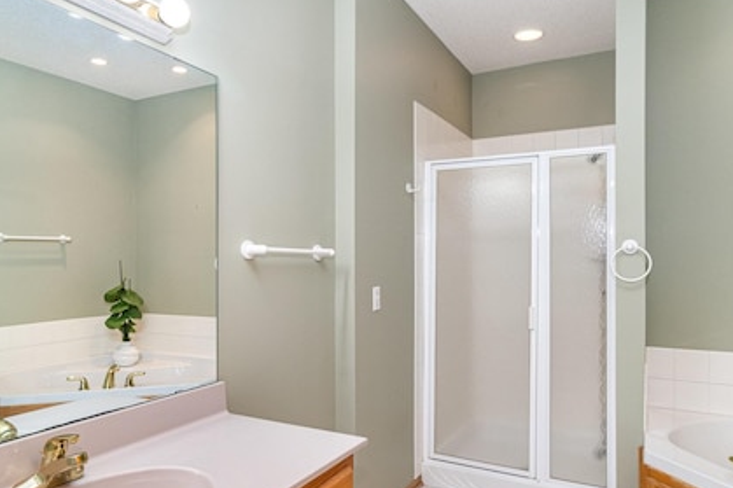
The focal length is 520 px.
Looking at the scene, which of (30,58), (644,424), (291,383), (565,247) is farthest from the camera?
(565,247)

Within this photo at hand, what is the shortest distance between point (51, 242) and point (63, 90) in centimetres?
39

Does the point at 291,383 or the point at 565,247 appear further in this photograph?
the point at 565,247

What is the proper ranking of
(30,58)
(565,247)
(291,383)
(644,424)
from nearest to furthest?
(30,58), (291,383), (644,424), (565,247)

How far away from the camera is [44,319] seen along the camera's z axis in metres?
1.21

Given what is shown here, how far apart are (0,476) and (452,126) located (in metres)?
3.11

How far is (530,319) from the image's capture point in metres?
2.90

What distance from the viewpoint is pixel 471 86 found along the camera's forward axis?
3.98 metres

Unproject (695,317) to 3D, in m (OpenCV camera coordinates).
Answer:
(1.69, 0.39, 2.72)

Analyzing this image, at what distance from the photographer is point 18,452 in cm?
108

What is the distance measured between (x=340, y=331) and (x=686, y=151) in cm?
202

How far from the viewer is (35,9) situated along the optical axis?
4.01 feet

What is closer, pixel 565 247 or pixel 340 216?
pixel 340 216

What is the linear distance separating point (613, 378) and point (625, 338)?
0.29m

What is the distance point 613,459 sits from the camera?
260 cm

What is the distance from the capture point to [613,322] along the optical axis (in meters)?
2.51

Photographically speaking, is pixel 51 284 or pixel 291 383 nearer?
pixel 51 284

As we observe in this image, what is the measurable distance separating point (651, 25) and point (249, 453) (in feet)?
9.63

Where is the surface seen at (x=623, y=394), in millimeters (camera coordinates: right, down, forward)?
(1178, 697, 2398)

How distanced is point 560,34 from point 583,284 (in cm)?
160

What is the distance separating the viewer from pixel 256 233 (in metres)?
1.88

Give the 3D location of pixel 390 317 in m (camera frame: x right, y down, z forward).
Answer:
(0.12, 0.39, 2.67)

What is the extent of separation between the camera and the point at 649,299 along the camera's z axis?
2811 millimetres
